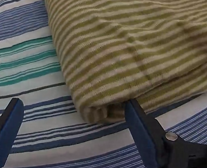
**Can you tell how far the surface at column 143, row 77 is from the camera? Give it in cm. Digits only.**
12.0

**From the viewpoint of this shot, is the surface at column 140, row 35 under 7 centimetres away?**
no

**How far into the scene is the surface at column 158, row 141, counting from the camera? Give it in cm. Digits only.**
7.8

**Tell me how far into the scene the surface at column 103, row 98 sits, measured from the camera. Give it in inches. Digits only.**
4.5

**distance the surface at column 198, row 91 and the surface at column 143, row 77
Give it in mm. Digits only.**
73

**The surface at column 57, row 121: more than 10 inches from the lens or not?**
no

